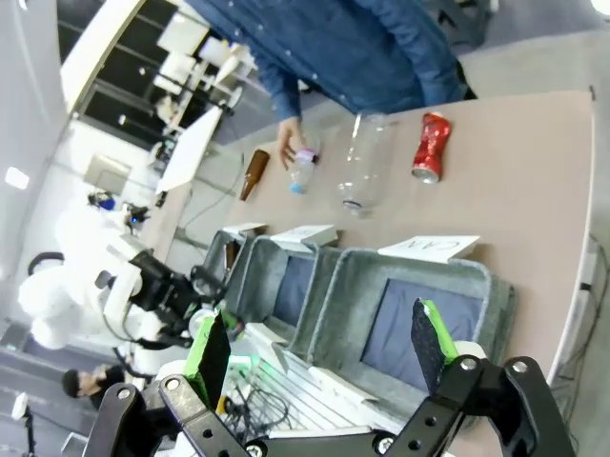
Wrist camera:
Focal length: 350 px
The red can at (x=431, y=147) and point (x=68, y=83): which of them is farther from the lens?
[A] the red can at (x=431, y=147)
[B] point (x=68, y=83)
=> [B]
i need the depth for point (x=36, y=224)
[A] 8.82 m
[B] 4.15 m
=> [B]
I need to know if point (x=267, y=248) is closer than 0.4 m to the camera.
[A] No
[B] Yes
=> [A]
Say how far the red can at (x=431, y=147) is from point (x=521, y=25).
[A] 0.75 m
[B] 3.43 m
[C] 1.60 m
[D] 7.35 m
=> [C]
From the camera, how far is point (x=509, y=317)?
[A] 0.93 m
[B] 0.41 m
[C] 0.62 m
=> [B]
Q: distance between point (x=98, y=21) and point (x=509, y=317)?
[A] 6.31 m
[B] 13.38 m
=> [A]
